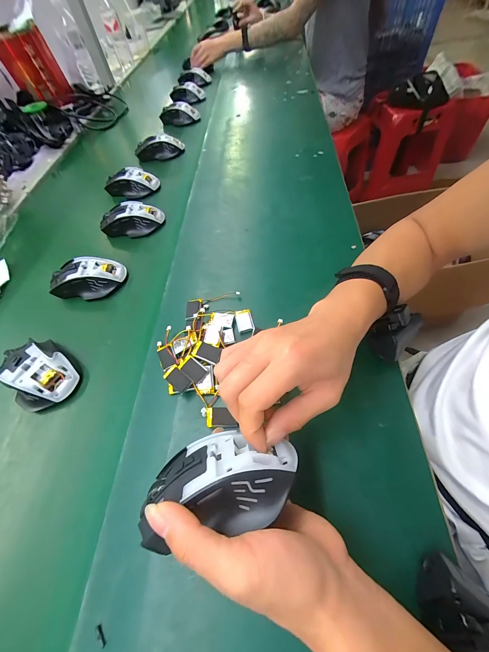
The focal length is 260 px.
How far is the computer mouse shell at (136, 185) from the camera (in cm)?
54.0
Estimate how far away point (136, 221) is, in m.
0.461
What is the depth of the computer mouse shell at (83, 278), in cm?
40.6
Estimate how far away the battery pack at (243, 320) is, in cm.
33.6
